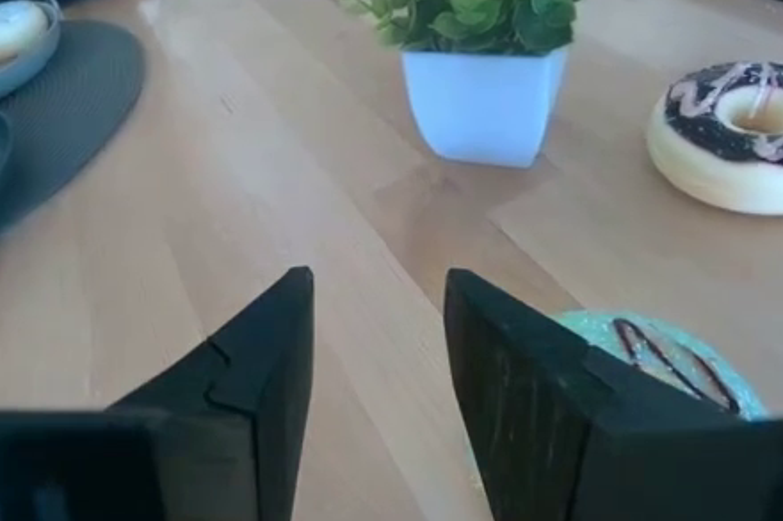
Camera's-eye view: which sideways move, right or left, would risk hitting the green donut located at (669, 358)?
right

With the camera's leftward direction counted as positive, is the sideways correction the gripper needs to line up with the chocolate donut located at (762, 128) negative or positive?
negative

Suppose the green donut located at (669, 358) moved straight down the image without any sideways drift. Would it end up in the left half of the frame?
no

